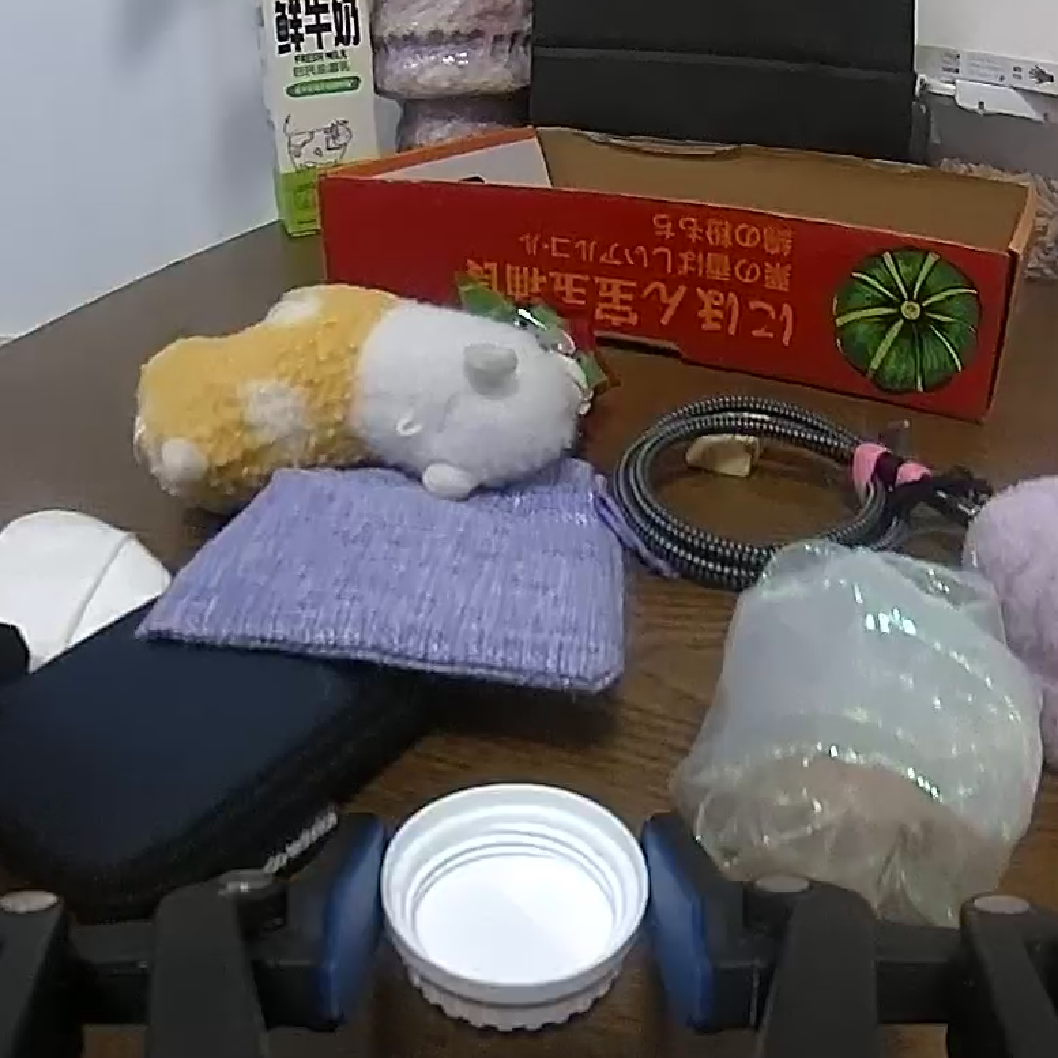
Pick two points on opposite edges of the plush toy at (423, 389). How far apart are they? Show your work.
Physical span ≈ 13.5 cm
Endpoints: (138, 405), (583, 381)
Apparent span = √((583 − 138)² + (405 − 381)²) = 446 px
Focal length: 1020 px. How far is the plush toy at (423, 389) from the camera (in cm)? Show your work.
Distance from the camera = focal length × physical span / apparent span = 1020 × 13.5 / 446 = 30.9 cm
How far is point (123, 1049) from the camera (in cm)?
14.3
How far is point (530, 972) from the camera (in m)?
0.12
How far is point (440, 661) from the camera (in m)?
0.20
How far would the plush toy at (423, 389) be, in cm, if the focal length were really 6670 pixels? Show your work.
Distance from the camera = focal length × physical span / apparent span = 6670 × 13.5 / 446 = 201.9 cm
